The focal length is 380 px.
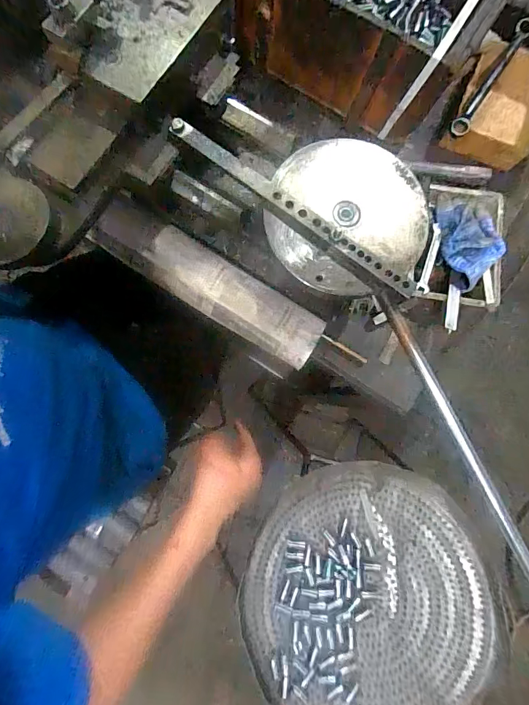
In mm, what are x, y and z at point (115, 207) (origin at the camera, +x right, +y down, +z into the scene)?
(-213, -207, 494)

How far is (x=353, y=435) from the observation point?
65.5cm

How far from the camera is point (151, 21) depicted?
378mm

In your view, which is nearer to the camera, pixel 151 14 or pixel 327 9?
pixel 151 14

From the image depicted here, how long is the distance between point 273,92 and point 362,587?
0.805 m

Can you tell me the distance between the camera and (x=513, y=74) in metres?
0.625

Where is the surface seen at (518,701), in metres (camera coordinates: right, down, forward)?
(0.786, 1.088, 1.390)

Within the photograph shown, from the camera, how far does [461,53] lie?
0.450m

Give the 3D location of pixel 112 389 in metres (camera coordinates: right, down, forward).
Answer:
(-0.206, 0.048, 0.493)

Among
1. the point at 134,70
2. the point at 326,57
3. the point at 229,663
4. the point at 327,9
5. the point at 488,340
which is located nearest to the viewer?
the point at 134,70

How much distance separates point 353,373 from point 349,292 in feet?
0.565

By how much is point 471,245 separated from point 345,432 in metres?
0.340

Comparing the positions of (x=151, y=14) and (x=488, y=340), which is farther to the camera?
(x=488, y=340)

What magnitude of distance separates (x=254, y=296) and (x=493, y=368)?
122.0cm

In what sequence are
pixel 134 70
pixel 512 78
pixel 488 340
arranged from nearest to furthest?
pixel 134 70 → pixel 512 78 → pixel 488 340

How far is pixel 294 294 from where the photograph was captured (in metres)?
0.559

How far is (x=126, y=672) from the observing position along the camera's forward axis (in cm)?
119.6

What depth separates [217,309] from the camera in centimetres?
52.9

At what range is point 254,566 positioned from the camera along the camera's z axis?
623 millimetres

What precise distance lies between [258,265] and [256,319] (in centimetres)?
9.0

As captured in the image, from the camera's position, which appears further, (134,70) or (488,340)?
(488,340)

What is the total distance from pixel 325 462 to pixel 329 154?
464 mm

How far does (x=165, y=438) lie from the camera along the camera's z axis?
542 millimetres
